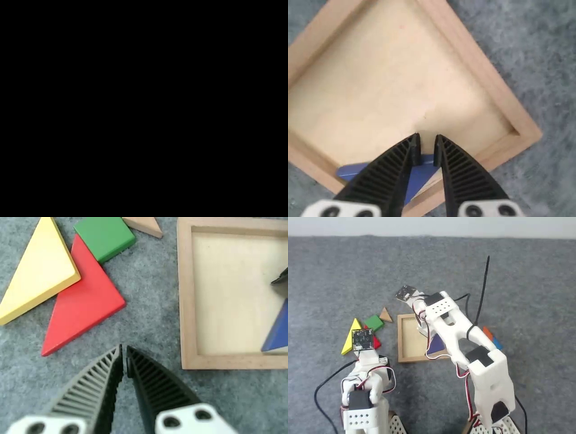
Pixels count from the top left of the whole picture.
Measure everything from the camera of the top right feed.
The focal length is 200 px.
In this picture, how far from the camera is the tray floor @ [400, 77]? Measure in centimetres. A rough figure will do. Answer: 11
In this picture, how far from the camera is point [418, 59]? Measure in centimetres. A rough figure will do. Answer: 11
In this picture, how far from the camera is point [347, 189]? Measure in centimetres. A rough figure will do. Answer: 8
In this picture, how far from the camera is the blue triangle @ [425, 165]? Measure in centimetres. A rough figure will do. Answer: 13
